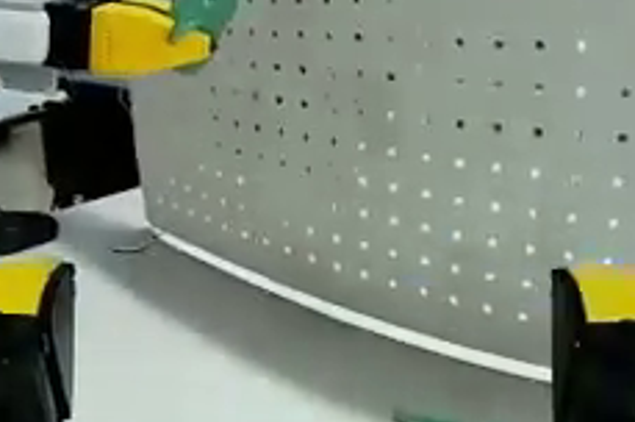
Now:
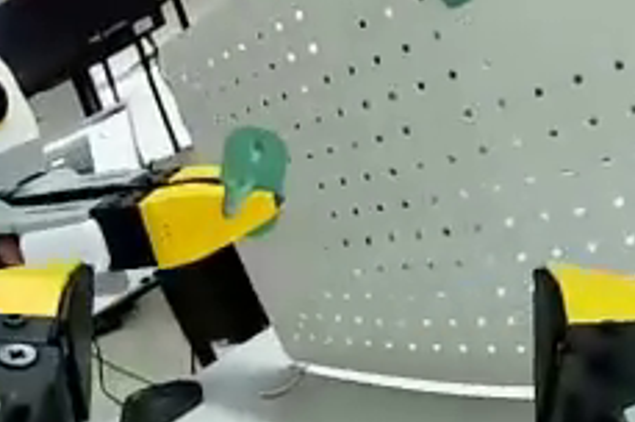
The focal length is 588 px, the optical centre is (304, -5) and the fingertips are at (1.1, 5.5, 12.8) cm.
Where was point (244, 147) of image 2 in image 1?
out of view
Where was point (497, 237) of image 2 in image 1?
[377, 163]
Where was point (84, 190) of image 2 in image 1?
out of view
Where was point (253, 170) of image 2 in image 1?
[202, 12]
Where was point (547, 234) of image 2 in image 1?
[424, 174]
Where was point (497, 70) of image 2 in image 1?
[430, 9]
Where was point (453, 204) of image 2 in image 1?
[349, 118]
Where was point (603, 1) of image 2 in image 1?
out of view
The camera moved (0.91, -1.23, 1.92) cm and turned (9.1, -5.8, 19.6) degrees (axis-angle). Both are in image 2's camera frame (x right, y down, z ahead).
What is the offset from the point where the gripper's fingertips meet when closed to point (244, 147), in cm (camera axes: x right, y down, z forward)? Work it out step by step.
Match in image 1: out of view, so can't triangulate
Depth: about 21.5 cm
Right of the camera: about -2.3 cm
Down from the camera: about 5.7 cm
Offset = (right, down, depth) - fingertips = (-2.3, 5.7, 21.5) - (1.1, 5.5, 12.8) = (-3.4, 0.2, 8.7) cm
Would the fingertips close on that exact spot? no
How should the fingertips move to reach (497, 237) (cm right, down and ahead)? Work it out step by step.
Match in image 1: (377, 163)
Lens distortion: too large to triangulate
Depth: about 34.4 cm
Right of the camera: about 12.5 cm
Down from the camera: about 15.7 cm
Offset = (right, down, depth) - fingertips = (12.5, 15.7, 34.4) - (1.1, 5.5, 12.8) = (11.4, 10.2, 21.6) cm
Would the fingertips close on that exact spot? no
